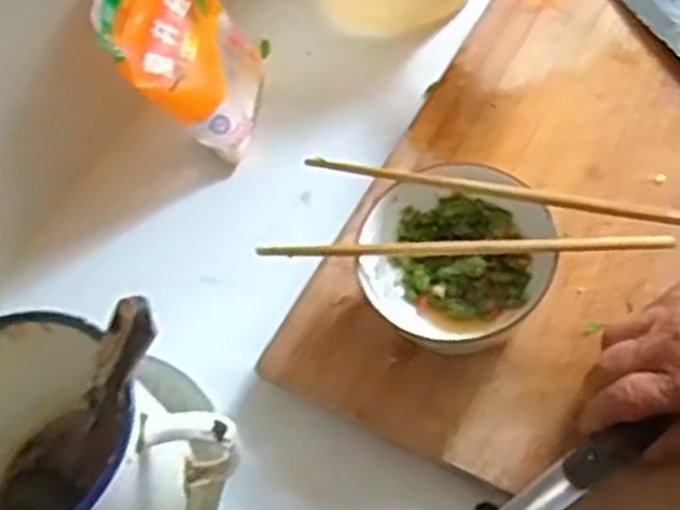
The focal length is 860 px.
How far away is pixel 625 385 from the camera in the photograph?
44.0 cm

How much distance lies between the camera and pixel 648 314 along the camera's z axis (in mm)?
453

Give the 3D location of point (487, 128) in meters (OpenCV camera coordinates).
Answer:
(0.105, -0.090, 0.604)

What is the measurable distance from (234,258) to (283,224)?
0.041m

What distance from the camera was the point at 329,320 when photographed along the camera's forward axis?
55.3 centimetres

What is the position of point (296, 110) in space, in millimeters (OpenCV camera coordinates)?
(-33, -115, 691)

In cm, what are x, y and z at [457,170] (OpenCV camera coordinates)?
(7.0, -5.0, 51.1)

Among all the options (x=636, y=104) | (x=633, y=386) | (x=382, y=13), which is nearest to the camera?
(x=633, y=386)

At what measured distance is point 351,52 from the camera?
710 millimetres

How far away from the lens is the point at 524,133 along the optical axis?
23.59 inches

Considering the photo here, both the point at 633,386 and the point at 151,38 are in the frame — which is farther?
the point at 151,38

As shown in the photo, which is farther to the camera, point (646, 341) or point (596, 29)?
point (596, 29)

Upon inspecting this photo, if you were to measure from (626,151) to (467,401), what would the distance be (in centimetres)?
20.9

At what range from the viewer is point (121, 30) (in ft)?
1.934

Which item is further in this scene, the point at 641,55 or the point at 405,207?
the point at 641,55

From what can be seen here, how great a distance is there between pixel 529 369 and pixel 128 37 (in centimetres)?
34.1

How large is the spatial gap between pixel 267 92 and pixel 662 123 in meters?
0.310

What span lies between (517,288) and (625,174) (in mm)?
122

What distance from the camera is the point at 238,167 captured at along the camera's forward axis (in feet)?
2.179

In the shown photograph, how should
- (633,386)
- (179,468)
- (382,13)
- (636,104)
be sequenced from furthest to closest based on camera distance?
1. (382,13)
2. (636,104)
3. (179,468)
4. (633,386)

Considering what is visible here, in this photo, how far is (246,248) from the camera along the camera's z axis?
2.046ft

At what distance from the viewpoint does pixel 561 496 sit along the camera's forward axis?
462 millimetres

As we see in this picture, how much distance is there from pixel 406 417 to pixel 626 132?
0.252 metres
